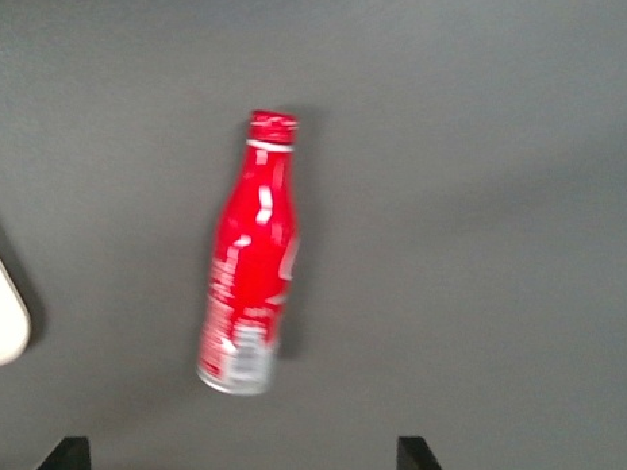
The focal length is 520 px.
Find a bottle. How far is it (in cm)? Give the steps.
Location: (257, 234)
Edges: (231, 393), (277, 112)
Apparent span = √((277 - 231)² + (393 - 112)²) = 285 px
Physical span ≈ 19.2 cm
Depth = focal length × physical span / apparent span = 520 × 19.2 / 285 = 35.0 cm
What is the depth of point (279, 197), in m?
0.326
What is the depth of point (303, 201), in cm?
36.4
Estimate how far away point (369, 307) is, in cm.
39.1
